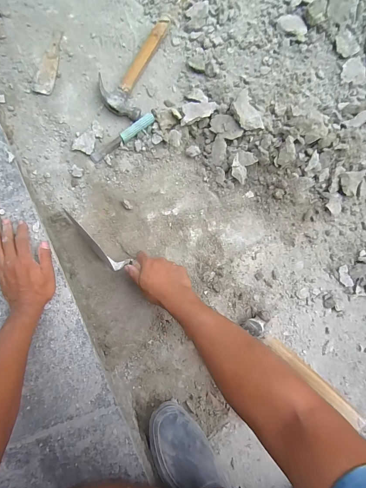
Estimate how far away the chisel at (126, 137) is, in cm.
54.8
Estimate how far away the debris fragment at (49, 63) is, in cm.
55.8
